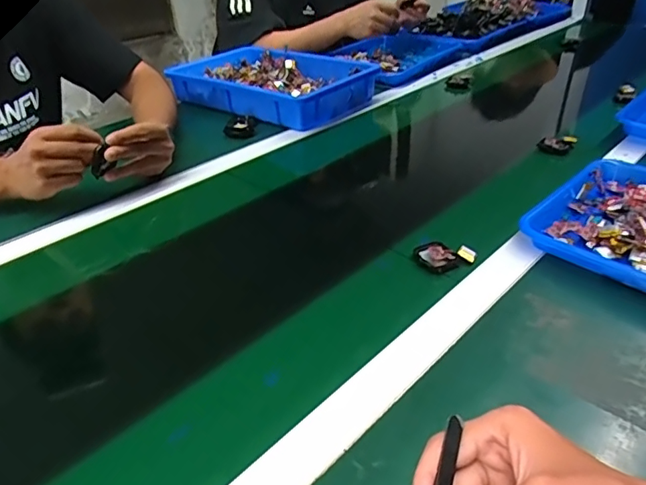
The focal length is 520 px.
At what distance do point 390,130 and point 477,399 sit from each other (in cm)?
190.3

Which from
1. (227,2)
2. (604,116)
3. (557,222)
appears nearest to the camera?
(557,222)

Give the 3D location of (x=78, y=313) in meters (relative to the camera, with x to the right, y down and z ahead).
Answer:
(-0.494, 0.144, 1.042)

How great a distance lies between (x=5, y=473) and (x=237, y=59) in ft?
3.073

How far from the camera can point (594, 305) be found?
19.79 inches

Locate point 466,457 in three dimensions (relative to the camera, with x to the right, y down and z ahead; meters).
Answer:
(0.083, 0.124, 0.298)

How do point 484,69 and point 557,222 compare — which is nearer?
point 557,222

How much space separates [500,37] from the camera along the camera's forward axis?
1256mm

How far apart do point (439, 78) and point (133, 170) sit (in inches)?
26.62

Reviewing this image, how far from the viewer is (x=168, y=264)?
1.401 metres

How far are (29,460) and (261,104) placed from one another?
0.791m

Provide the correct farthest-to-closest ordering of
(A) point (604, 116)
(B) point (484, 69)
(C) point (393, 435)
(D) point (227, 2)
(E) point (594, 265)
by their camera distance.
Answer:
(B) point (484, 69)
(D) point (227, 2)
(A) point (604, 116)
(E) point (594, 265)
(C) point (393, 435)

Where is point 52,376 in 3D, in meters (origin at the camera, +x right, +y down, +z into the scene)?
(-0.528, 0.261, 1.006)

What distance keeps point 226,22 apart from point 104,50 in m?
0.355

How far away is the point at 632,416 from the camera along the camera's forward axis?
0.388m

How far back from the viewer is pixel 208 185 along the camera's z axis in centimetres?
76.2

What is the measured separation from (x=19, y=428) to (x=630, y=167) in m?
1.106

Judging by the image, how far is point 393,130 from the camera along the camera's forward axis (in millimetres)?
2192

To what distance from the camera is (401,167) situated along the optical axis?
8.581 feet

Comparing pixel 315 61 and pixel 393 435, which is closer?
pixel 393 435

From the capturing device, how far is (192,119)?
968 millimetres

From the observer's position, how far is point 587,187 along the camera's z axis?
63.6 cm

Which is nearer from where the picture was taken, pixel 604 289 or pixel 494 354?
pixel 494 354
